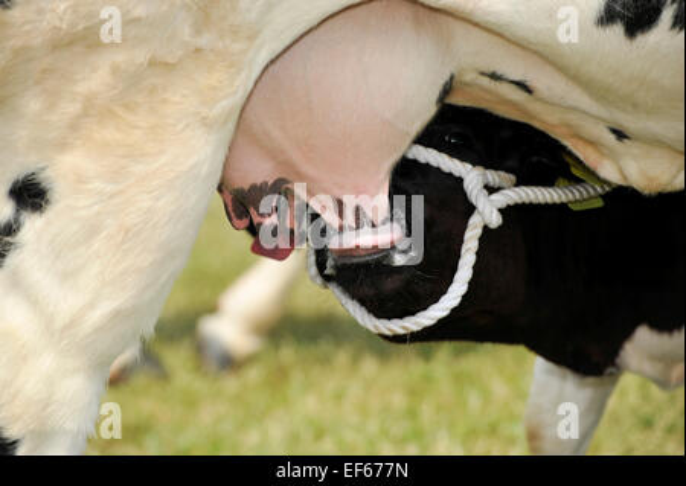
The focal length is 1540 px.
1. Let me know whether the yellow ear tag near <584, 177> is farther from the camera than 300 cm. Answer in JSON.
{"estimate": false}
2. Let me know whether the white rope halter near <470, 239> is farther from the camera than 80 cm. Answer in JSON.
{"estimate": true}
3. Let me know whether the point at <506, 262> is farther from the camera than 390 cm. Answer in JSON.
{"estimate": false}
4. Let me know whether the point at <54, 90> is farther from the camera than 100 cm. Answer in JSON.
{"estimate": true}
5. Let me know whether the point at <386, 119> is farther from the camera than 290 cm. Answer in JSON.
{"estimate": false}
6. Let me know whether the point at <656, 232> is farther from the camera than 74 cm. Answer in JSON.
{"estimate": true}
